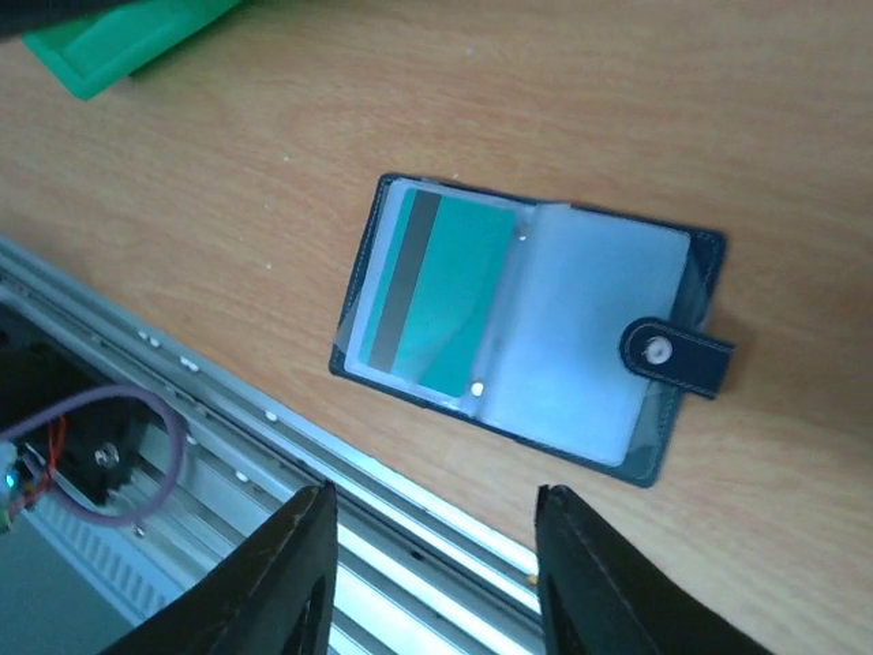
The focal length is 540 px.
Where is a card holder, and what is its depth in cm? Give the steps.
Pixel: (538, 321)
Edge pixels: (354, 263), (724, 372)
Size in the image = √((724 - 354)² + (372 - 263)²) = 386 px
True size ≈ 16.8 cm
Distance = focal length × true size / size in the image = 540 × 16.8 / 386 = 23.5 cm
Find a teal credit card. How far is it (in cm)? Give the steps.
Pixel: (450, 242)
Edge pixels: (410, 381), (463, 198)
Size in the image = √((463 - 410)² + (381 - 198)²) = 191 px
True size ≈ 8.6 cm
Distance = focal length × true size / size in the image = 540 × 8.6 / 191 = 24.3 cm
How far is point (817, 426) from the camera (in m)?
0.188
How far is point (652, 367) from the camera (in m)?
0.187
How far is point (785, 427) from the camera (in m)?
0.193
